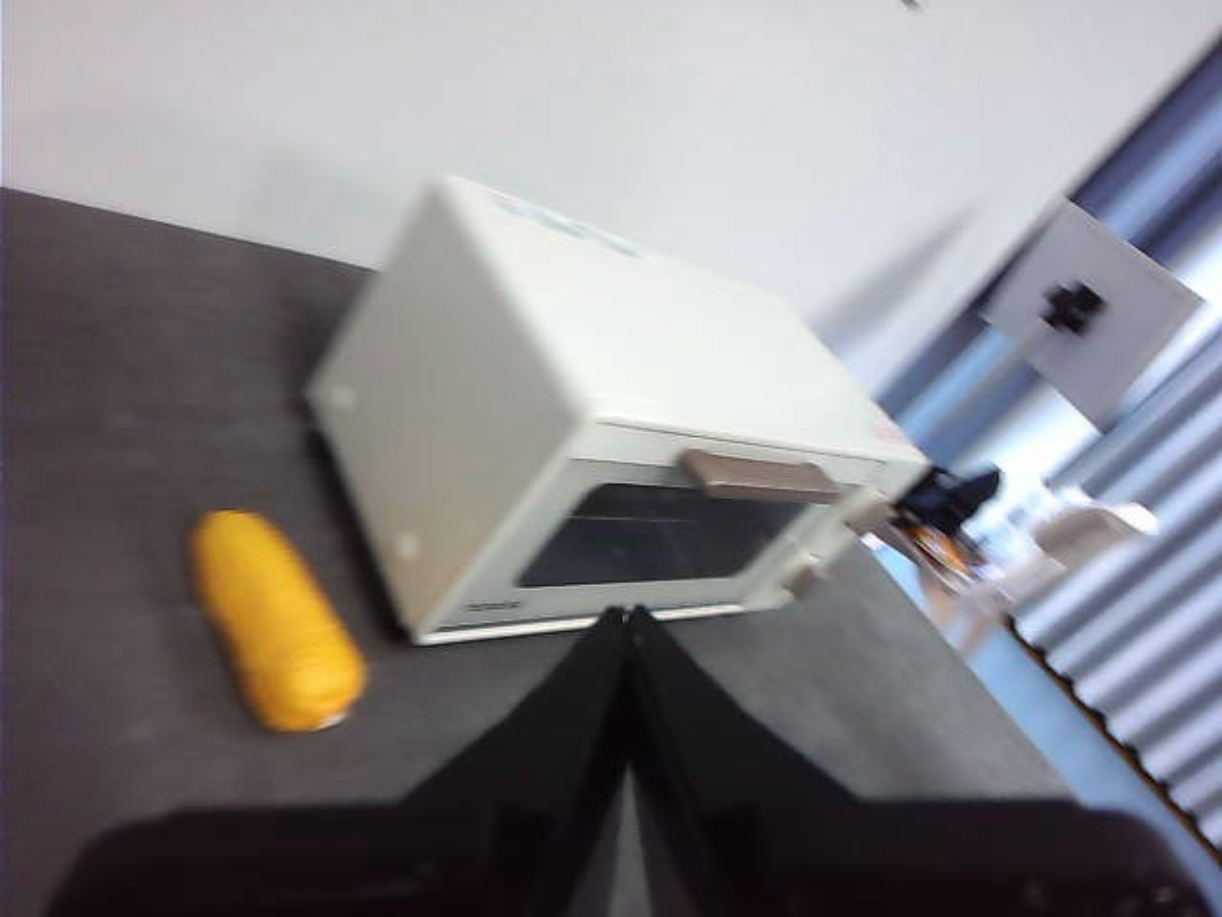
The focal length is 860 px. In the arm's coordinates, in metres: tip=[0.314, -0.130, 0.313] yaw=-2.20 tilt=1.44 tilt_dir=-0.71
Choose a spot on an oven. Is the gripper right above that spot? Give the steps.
Oven: pixel (575, 440)
Where the gripper would land: below the image
Gap right in the image ≈ 0.036 m
Gap up in the image ≈ 0.267 m
Image right, in the arm's axes = (cos(yaw), sin(yaw)) = (cos(-2.20), sin(-2.20)) = (-0.589, -0.808)
Image up, in the arm's axes = (-sin(yaw), cos(yaw)) = (0.808, -0.589)
Move = gap right × image right + gap up × image up = 0.036 × (-0.589, -0.808) + 0.267 × (0.808, -0.589) = (0.195, -0.186) m
Target = tip + move = (0.314, -0.130) + (0.195, -0.186) = (0.509, -0.316) m
Length of the move = √(0.195² + (-0.186)²) = 0.269 m
Lined up (within 0.02 m)? 0.269 ≥ 0.02, so no
